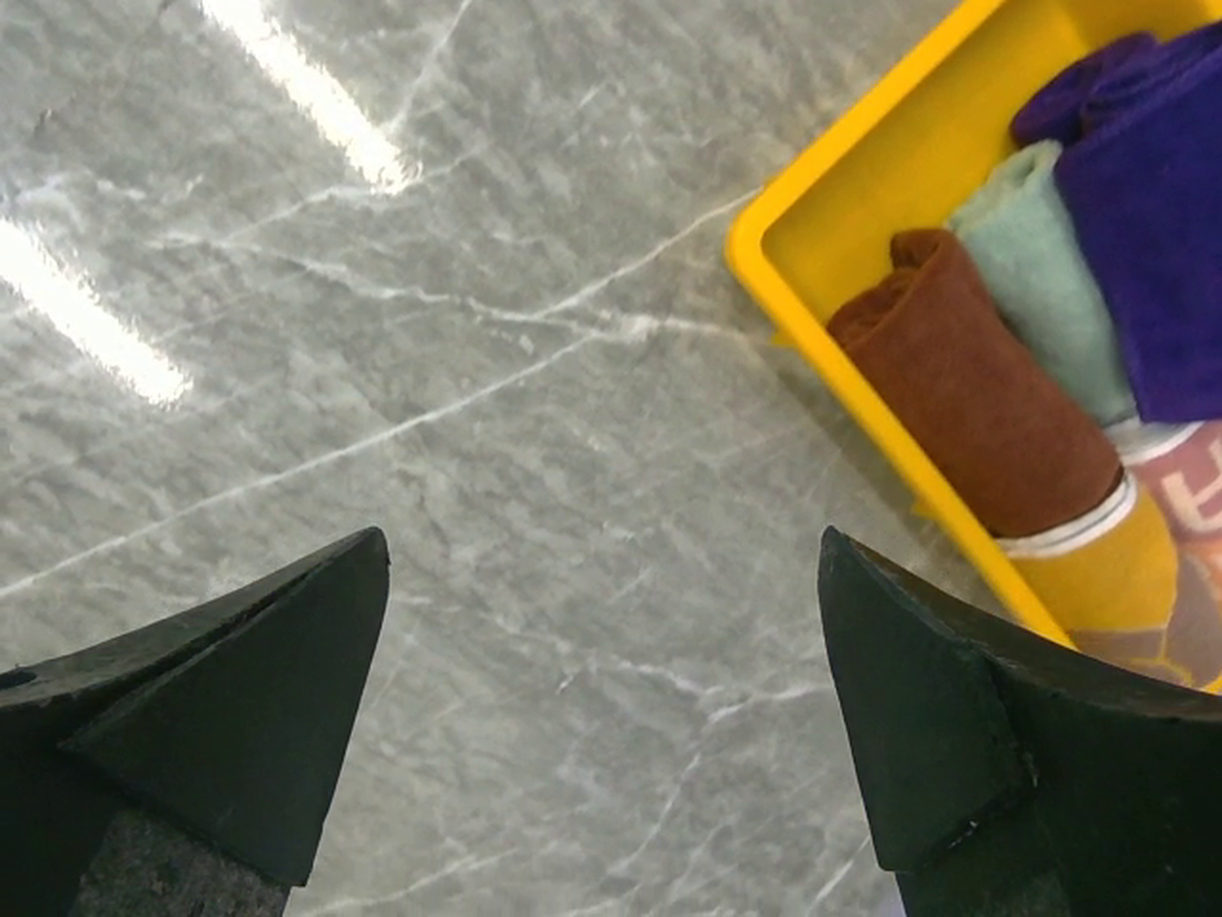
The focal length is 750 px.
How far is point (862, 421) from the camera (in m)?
0.337
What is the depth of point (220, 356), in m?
0.328
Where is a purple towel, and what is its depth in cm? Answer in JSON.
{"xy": [1138, 182], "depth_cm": 29.7}
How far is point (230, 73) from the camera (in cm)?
30.9
